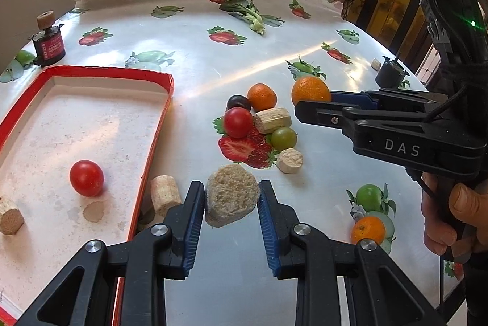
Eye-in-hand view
If this scene were split into depth-ordered layers for compositing, would the layer for the pale spongy chunk at (232,188) sit above the layer for the orange at (262,97)?
Answer: yes
A time-of-flight sensor at the camera times light round trips. Which gives the shorter round trip: the orange at (262,97) or the red tomato at (87,177)?
Answer: the red tomato
Suppose a cable pulls the red tomato at (87,177) and the pale spongy chunk at (232,188) toward the lens at the same speed. Does the red tomato at (87,177) arrive first?
Answer: no
Leave the leftmost of the two items and take the other. Which one gets taken, the orange at (262,97) or the red tomato at (87,177)?
Answer: the orange
